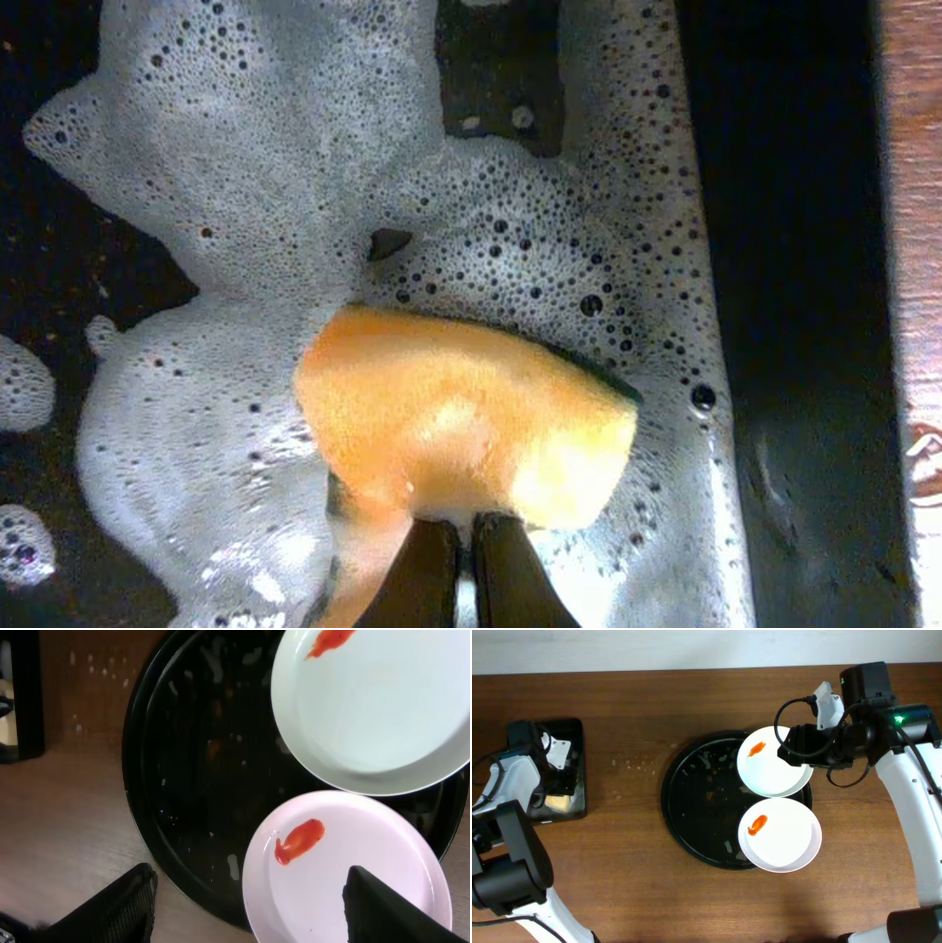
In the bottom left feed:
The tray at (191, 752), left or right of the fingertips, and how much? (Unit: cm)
Left by 6.8 cm.
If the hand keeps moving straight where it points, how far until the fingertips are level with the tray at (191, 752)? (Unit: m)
0.279 m.
